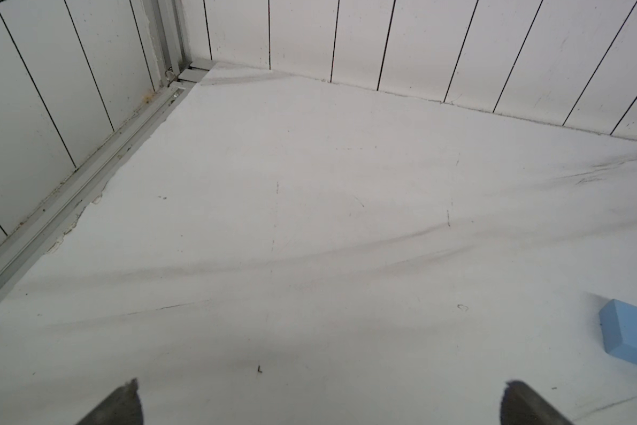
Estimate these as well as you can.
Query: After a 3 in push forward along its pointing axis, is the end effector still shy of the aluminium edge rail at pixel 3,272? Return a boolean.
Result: true
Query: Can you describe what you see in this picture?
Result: I see a white, grey-streaked surface with white panelled walls behind it, a pale rail along the left side, a blue block at the right edge, and two dark gripper tips at the bottom.
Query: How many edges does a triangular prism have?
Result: A triangular prism has nine edges.
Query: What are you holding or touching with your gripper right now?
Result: Nothing that I can see.
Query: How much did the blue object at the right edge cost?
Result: I can't tell from a photo.
